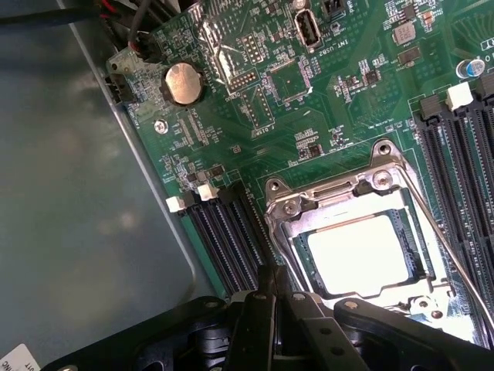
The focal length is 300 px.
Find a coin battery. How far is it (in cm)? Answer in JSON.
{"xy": [184, 84], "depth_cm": 15.1}
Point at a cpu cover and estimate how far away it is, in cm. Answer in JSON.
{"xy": [340, 193], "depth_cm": 14.6}
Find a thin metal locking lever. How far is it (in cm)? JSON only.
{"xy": [437, 229], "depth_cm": 12.4}
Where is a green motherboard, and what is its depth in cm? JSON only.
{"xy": [309, 117], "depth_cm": 14.5}
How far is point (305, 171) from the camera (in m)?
0.154
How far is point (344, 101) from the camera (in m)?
0.139
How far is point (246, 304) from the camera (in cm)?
10.1
